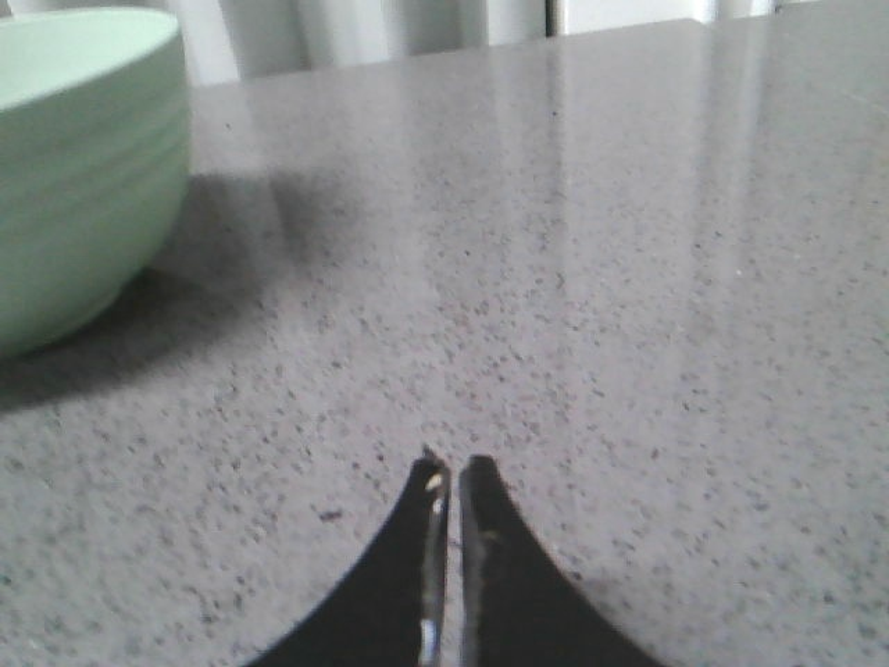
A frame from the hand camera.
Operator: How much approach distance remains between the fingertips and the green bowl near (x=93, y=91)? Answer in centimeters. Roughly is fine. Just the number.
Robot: 12
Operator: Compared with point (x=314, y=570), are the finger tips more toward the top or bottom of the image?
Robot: top
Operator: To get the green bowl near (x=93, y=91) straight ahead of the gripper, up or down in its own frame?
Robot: up
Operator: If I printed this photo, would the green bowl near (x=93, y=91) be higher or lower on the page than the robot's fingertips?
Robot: higher
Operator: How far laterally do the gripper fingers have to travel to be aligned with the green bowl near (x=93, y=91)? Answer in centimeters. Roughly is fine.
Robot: left: 10
